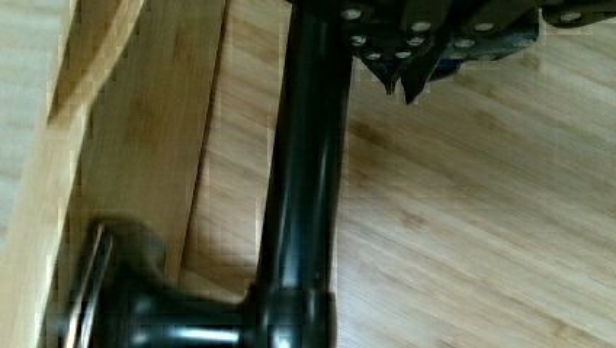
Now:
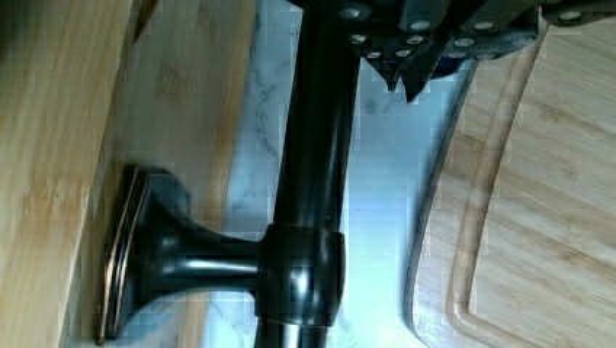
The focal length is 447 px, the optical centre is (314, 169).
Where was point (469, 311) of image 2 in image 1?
out of view
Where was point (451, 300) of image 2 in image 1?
out of view
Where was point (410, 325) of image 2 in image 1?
out of view
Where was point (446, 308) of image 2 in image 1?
out of view
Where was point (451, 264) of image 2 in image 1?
out of view
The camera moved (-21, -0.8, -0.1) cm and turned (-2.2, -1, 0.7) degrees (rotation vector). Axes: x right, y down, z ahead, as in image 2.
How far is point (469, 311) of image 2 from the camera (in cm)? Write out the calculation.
Same point in image 1: out of view, so can't triangulate
Depth by eye ≈ 20.7 cm
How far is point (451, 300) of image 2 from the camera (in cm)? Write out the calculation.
Same point in image 1: out of view, so can't triangulate
Depth by eye ≈ 20.8 cm
